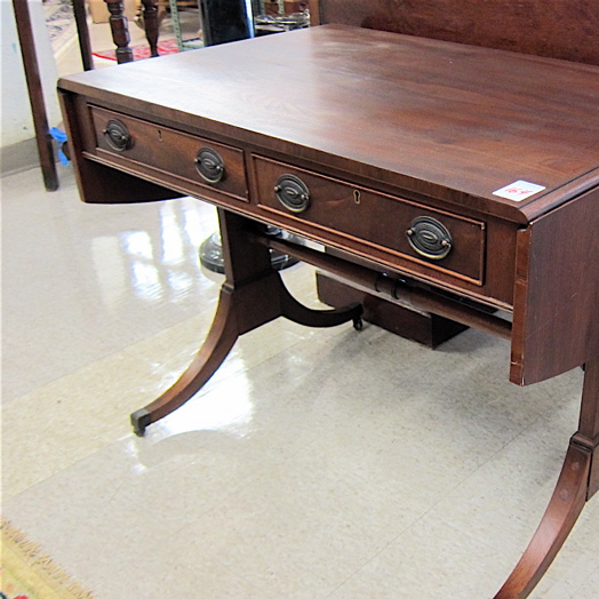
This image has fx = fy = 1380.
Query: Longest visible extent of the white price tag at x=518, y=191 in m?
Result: 0.06 m
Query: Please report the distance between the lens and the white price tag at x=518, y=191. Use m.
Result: 1.53 m
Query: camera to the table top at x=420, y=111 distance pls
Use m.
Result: 1.79 m
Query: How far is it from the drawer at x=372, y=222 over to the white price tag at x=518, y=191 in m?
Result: 0.22 m
